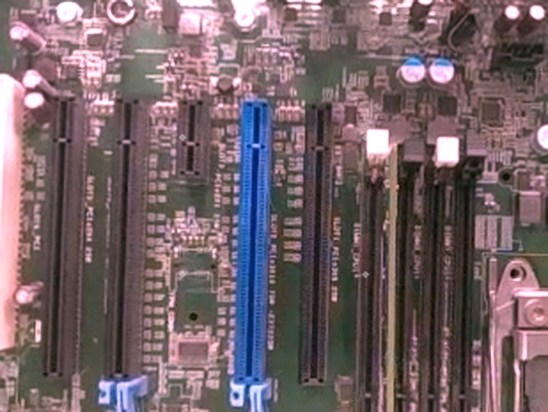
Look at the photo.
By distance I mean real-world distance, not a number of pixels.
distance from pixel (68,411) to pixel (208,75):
12.0 centimetres
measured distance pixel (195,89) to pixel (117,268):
6.5 centimetres
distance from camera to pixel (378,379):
22.6 centimetres
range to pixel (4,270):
23.0 centimetres
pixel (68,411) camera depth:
23.5 centimetres
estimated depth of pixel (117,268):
23.2 centimetres
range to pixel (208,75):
24.1 centimetres
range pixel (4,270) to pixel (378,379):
12.5 centimetres
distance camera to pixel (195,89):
24.1 centimetres
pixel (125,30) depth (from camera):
24.4 centimetres
